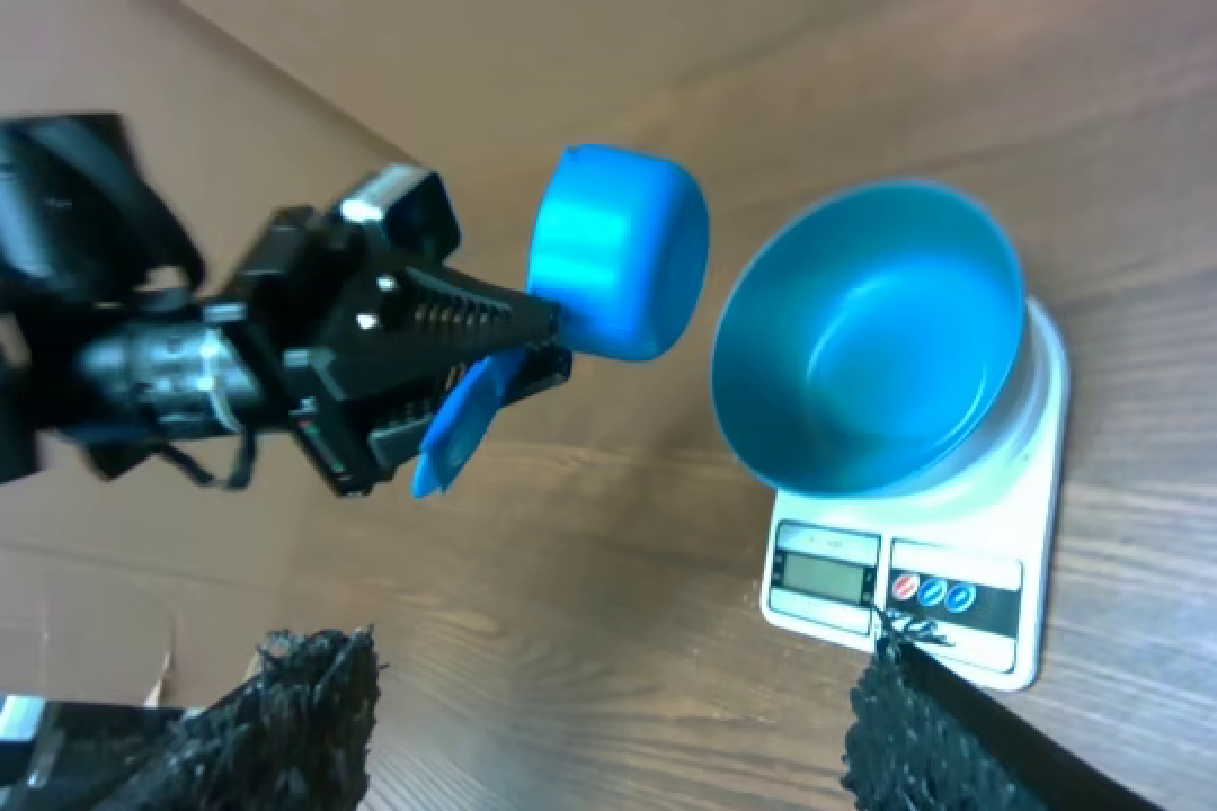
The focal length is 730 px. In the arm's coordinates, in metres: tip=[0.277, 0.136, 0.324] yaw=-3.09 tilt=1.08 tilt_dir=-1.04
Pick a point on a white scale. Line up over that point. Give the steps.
White scale: at (934, 550)
Spot straight below the gripper: (1129, 744)
Gap right in the image ≈ -0.061 m
Gap up in the image ≈ 0.093 m
Image right, in the arm's axes = (cos(yaw), sin(yaw)) = (cos(-3.09), sin(-3.09)) = (-0.999, -0.052)
Image up, in the arm's axes = (-sin(yaw), cos(yaw)) = (0.052, -0.999)
Move = gap right × image right + gap up × image up = -0.061 × (-0.999, -0.052) + 0.093 × (0.052, -0.999) = (0.066, -0.090) m
New position = tip + move = (0.277, 0.136) + (0.066, -0.090) = (0.343, 0.046) m
Length of the move = √(0.066² + (-0.090)²) = 0.112 m
Already lined up (within 0.02 m)? 0.112 ≥ 0.02, so no
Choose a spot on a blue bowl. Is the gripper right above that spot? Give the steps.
Blue bowl: at (868, 334)
Spot straight below the gripper: (1129, 744)
Gap right in the image ≈ -0.067 m
Gap up in the image ≈ 0.219 m
Image right, in the arm's axes = (cos(yaw), sin(yaw)) = (cos(-3.09), sin(-3.09)) = (-0.999, -0.052)
Image up, in the arm's axes = (-sin(yaw), cos(yaw)) = (0.052, -0.999)
Move = gap right × image right + gap up × image up = -0.067 × (-0.999, -0.052) + 0.219 × (0.052, -0.999) = (0.078, -0.215) m
New position = tip + move = (0.277, 0.136) + (0.078, -0.215) = (0.355, -0.079) m
Length of the move = √(0.078² + (-0.215)²) = 0.229 m
Lined up (within 0.02 m)? 0.229 ≥ 0.02, so no
